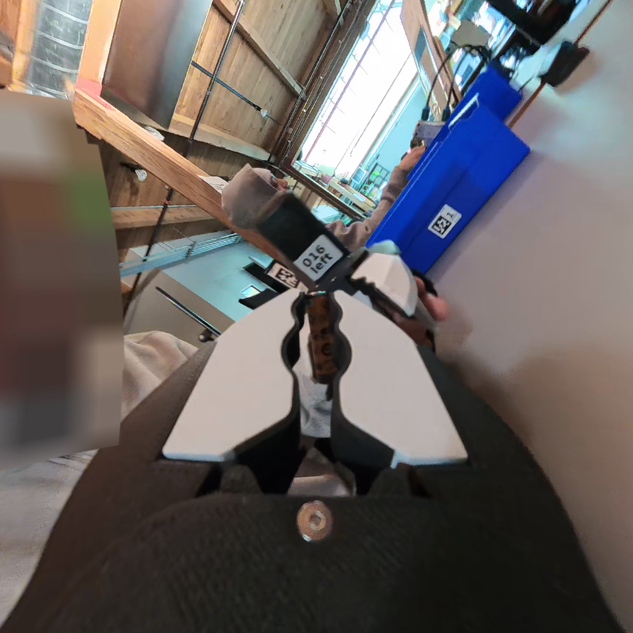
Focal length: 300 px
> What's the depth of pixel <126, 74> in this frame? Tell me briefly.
Pixel <126, 74> sits about 79.3 inches away.
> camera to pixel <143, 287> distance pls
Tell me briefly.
177.9 inches from the camera.
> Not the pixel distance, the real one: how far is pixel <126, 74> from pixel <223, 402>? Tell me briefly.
Best guess: 111.5 inches.
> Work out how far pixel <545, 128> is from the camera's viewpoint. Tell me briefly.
The depth is 16.1 inches.
